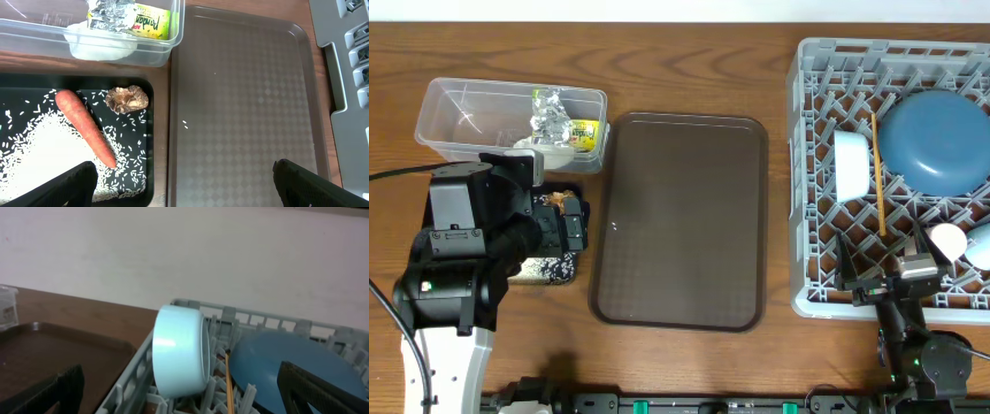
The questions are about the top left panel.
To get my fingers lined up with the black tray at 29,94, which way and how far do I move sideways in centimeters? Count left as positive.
+23.5

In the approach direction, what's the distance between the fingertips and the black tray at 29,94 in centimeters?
18.4

